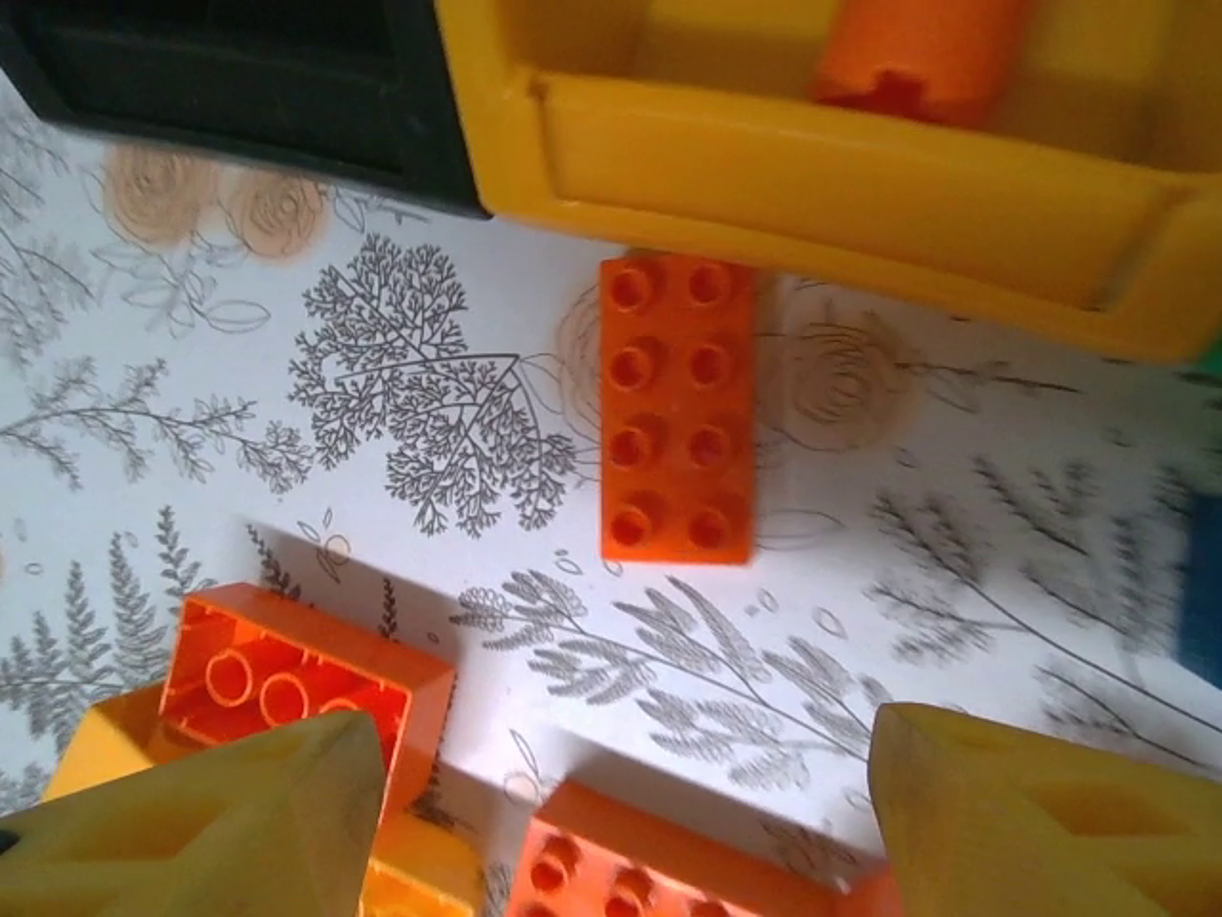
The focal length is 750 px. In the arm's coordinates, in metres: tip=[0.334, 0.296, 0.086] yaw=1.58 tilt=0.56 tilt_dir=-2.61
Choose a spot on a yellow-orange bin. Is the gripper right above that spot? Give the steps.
Yellow-orange bin: at (820, 191)
Where the gripper would land: (719, 636)
Gap right in the picture ≈ 0.025 m
Gap up in the picture ≈ 0.077 m
Picture right, in the arm's axes = (cos(yaw), sin(yaw)) = (cos(1.58), sin(1.58)) = (-0.009, 1.000)
Picture up, in the arm's axes = (-sin(yaw), cos(yaw)) = (-1.000, -0.009)
Move = gap right × picture right + gap up × picture up = 0.025 × (-0.009, 1.000) + 0.077 × (-1.000, -0.009) = (-0.077, 0.024) m
Goal = tip + move = (0.334, 0.296) + (-0.077, 0.024) = (0.257, 0.320) m
Distance to move = √((-0.077)² + 0.024²) = 0.081 m
Lined up (within 0.02 m)? 0.081 ≥ 0.02, so no
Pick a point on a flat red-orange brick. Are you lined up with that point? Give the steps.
Flat red-orange brick: at (680, 405)
Where the gripper would land: (719, 636)
Gap right in the picture ≈ -0.005 m
Gap up in the picture ≈ 0.048 m
Picture right, in the arm's axes = (cos(yaw), sin(yaw)) = (cos(1.58), sin(1.58)) = (-0.009, 1.000)
Picture up, in the arm's axes = (-sin(yaw), cos(yaw)) = (-1.000, -0.009)
Move = gap right × picture right + gap up × picture up = -0.005 × (-0.009, 1.000) + 0.048 × (-1.000, -0.009) = (-0.048, -0.005) m
Goal = tip + move = (0.334, 0.296) + (-0.048, -0.005) = (0.286, 0.291) m
Distance to move = √((-0.048)² + (-0.005)²) = 0.048 m
Lined up (within 0.02 m)? 0.048 ≥ 0.02, so no
